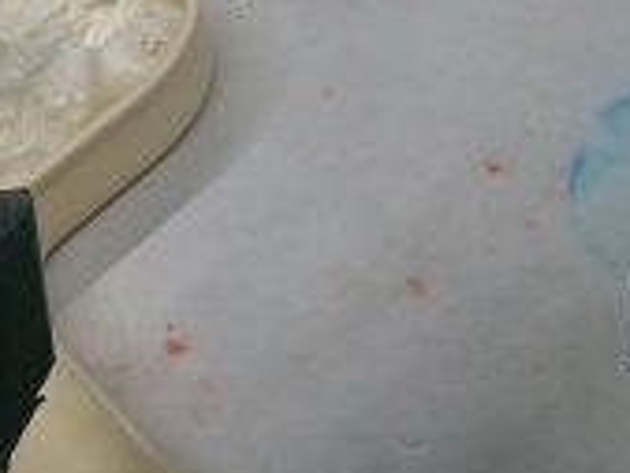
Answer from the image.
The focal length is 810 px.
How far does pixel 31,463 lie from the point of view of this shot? 142 millimeters
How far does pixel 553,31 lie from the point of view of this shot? 173 millimeters
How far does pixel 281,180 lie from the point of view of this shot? 167 millimeters
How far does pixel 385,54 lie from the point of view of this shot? 181 millimeters
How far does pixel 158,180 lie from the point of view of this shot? 175 millimeters
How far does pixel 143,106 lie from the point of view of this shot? 164 millimeters
